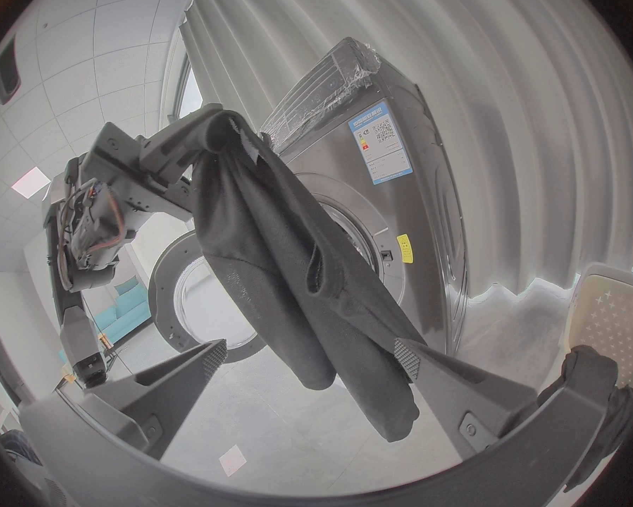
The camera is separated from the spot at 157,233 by 289.8 centimeters.
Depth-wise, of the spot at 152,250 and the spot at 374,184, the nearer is the spot at 374,184.
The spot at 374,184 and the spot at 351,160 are 5.7 centimeters apart.
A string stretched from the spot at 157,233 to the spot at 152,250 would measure 35.1 centimeters.
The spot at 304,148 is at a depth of 32.6 centimeters.
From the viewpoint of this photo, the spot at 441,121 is 41.5 centimeters away.
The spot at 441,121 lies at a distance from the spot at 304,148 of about 46.4 centimeters.
